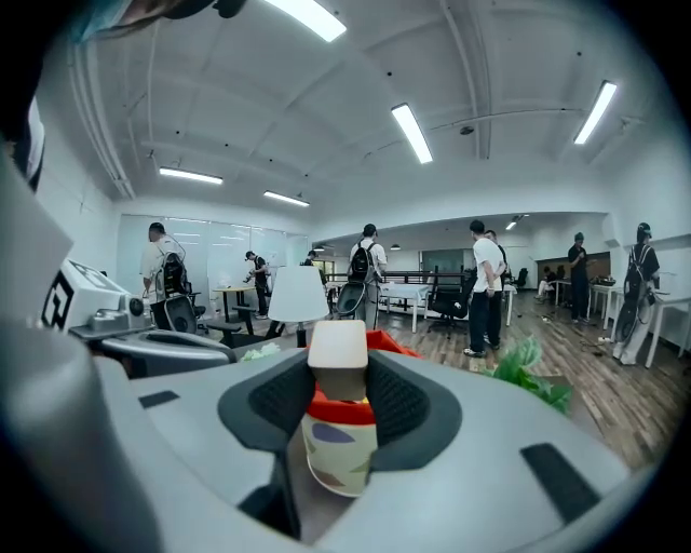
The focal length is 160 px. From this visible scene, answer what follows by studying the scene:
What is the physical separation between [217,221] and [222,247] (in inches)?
27.67

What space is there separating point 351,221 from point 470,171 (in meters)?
3.271

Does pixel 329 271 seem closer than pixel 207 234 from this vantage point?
No

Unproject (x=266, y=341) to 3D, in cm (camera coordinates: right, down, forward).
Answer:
(-39.4, 35.4, 73.6)

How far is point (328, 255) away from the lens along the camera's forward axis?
5.857 meters

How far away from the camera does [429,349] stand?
1.916 meters

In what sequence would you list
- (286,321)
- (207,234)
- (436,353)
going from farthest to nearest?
(207,234), (436,353), (286,321)

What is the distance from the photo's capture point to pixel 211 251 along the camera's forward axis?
3378mm

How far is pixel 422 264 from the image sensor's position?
4809mm

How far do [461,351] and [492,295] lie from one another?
33.05 inches

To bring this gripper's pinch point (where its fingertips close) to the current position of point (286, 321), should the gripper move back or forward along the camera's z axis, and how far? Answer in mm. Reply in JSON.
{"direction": "forward", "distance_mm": 360}

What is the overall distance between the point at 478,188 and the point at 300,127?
369.5cm

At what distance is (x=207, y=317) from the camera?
3.144 m

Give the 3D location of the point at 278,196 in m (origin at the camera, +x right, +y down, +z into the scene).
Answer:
(-1.588, -1.811, 3.531)

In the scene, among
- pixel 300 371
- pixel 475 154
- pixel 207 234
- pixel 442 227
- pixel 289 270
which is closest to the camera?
pixel 300 371

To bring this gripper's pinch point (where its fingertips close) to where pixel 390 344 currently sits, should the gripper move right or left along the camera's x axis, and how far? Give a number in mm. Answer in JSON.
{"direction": "right", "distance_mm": 81}

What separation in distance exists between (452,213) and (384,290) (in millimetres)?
2246

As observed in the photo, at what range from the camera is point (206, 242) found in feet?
10.832

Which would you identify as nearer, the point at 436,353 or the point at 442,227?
the point at 436,353

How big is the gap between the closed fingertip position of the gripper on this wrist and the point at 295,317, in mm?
401

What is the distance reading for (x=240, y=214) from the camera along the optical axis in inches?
155.23

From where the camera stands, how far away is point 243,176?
11.552 feet

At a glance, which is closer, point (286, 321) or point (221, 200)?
point (286, 321)

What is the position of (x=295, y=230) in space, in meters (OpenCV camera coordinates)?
(-1.655, -1.384, 5.263)

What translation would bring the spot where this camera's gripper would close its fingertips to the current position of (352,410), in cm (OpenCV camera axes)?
(1.5, 7.7, 1.7)

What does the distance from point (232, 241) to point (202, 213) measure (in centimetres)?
108.4

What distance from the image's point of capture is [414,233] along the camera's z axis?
4821 mm
